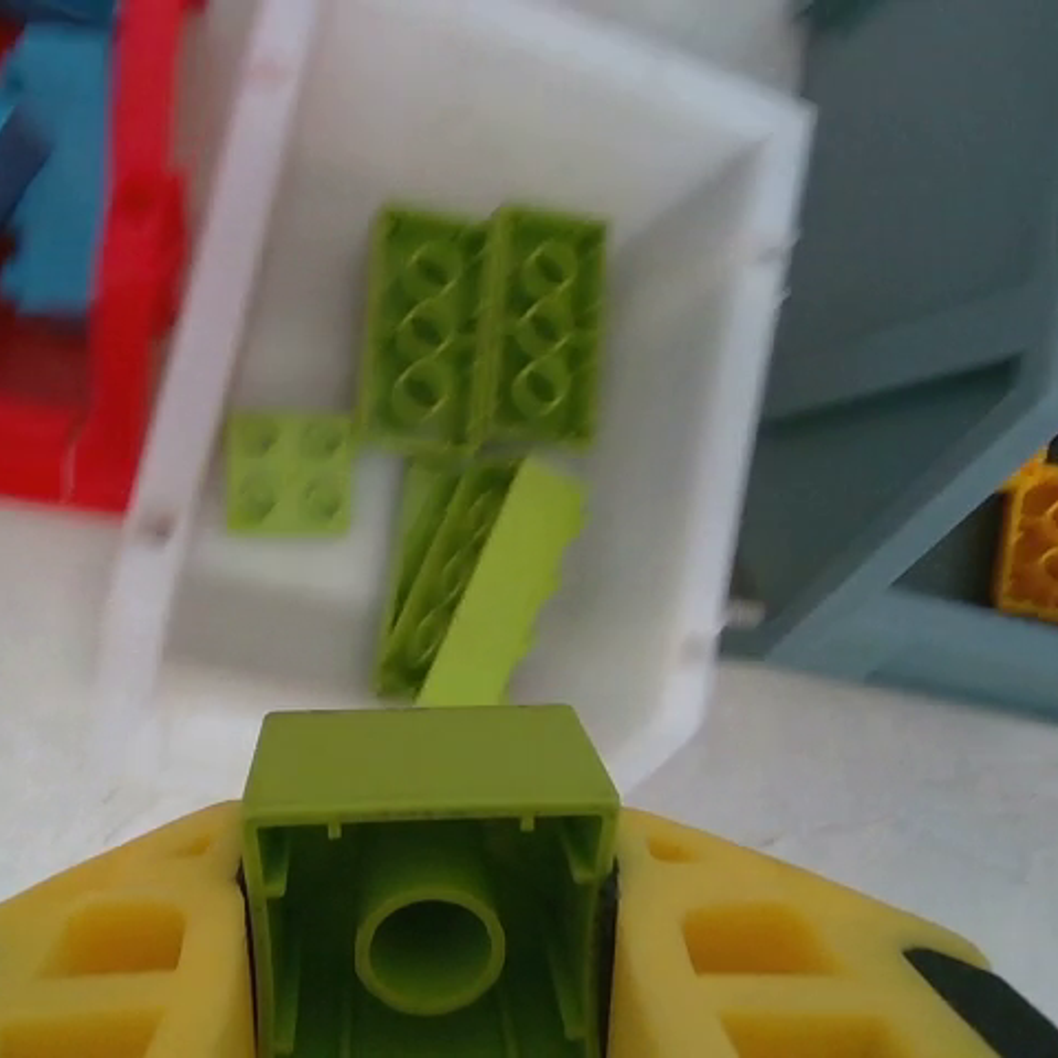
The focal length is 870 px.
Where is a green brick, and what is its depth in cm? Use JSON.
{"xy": [430, 847], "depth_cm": 7.9}
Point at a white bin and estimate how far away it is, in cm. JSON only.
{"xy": [446, 104], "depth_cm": 20.5}
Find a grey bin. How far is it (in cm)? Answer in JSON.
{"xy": [975, 133], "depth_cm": 20.4}
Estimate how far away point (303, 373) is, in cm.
23.9
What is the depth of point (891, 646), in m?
0.214
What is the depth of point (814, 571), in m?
0.219
